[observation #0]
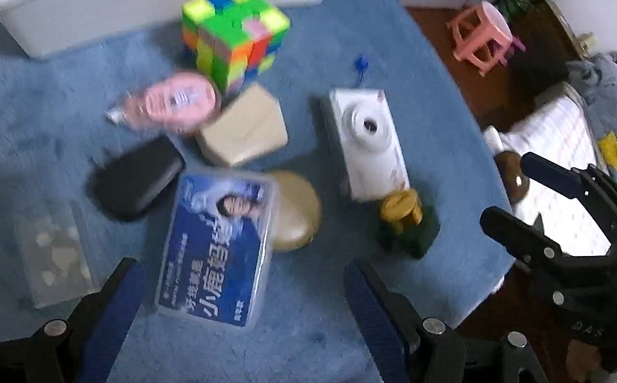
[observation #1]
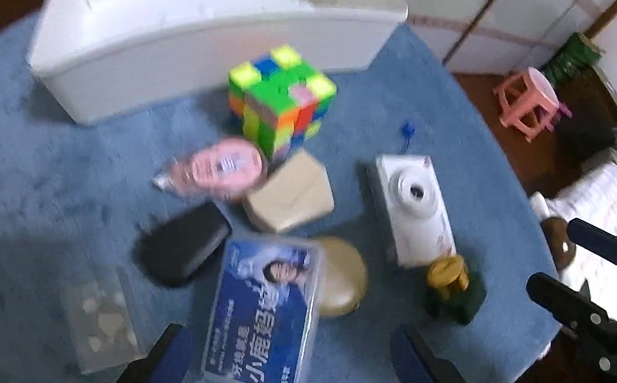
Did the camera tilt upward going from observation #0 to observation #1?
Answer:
yes
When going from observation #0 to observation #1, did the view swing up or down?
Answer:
up
